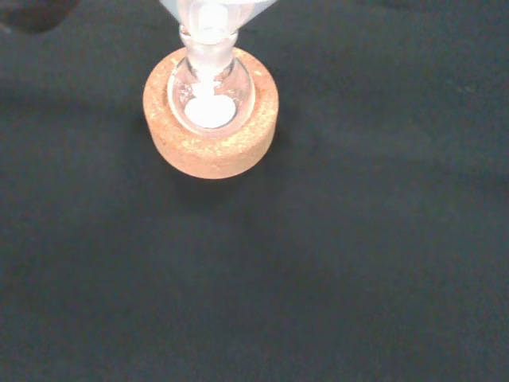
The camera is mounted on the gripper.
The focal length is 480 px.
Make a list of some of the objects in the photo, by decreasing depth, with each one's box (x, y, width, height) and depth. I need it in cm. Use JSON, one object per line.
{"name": "round cork base", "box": [143, 48, 135, 131], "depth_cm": 27.6}
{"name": "glass hourglass", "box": [160, 0, 116, 138], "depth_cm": 27.0}

